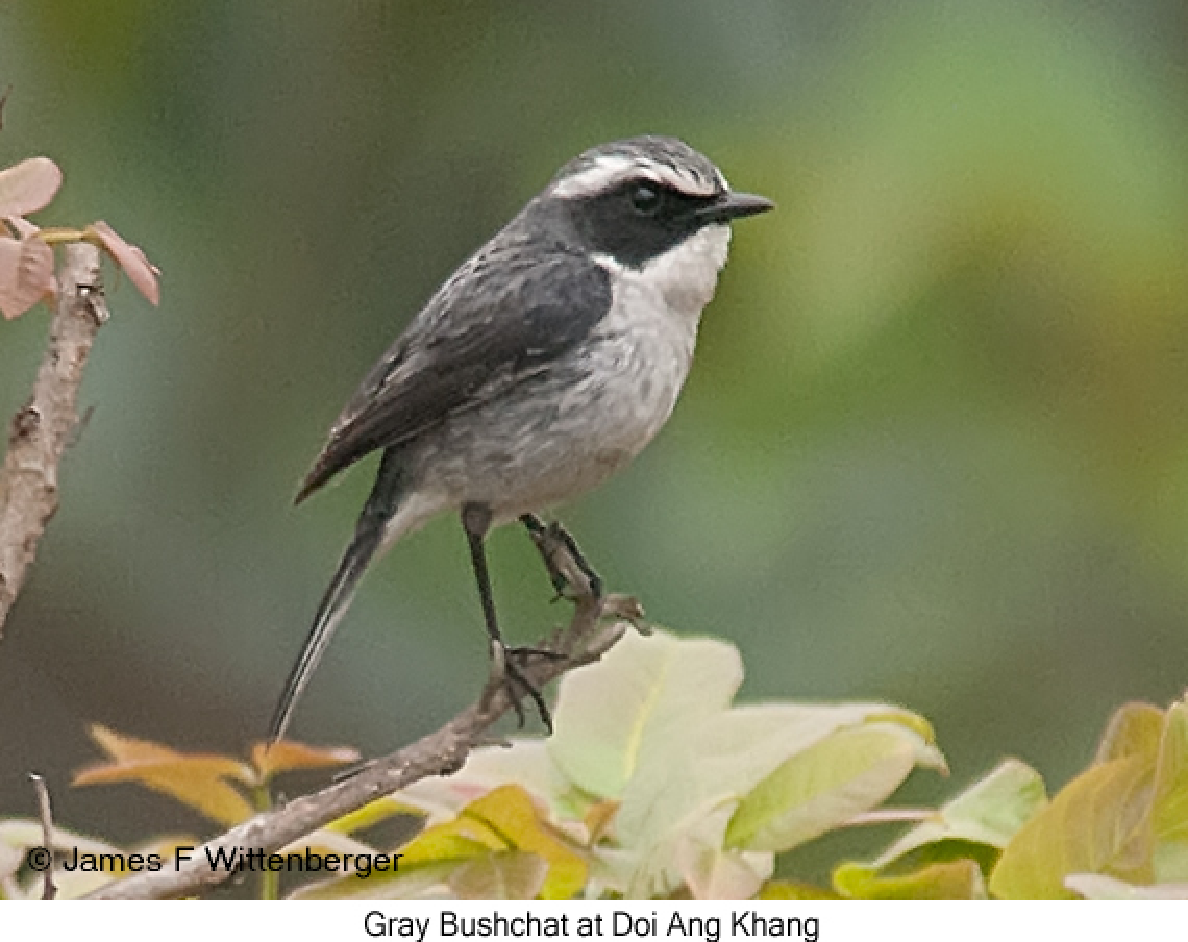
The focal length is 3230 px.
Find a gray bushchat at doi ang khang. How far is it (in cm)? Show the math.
Pixel: (534, 367)
Edges: (271, 738), (701, 155)
Size in pixels = sqrt((701 - 271)^2 + (738 - 155)^2) = 724 px
Physical size ≈ 13.3 cm
Distance = focal length * physical size / size in pixels = 3230 * 13.3 / 724 = 59.3 cm
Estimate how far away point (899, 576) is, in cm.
66.1
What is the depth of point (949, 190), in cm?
67.9
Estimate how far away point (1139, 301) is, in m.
0.680
